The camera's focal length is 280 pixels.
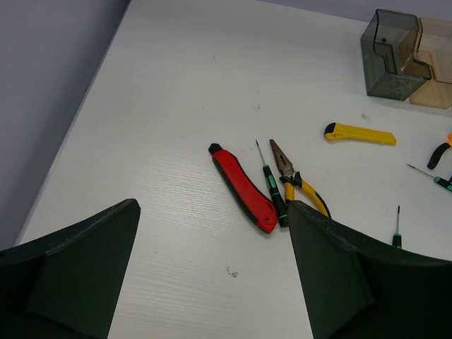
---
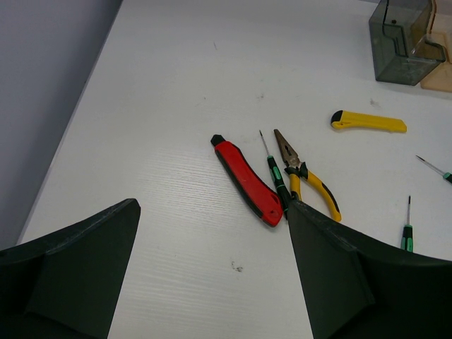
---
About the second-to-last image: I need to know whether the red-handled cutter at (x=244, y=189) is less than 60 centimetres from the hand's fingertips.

Yes

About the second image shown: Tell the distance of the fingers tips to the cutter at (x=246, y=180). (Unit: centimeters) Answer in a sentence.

The Euclidean distance from the gripper fingertips to the cutter at (x=246, y=180) is 22.4 centimetres.

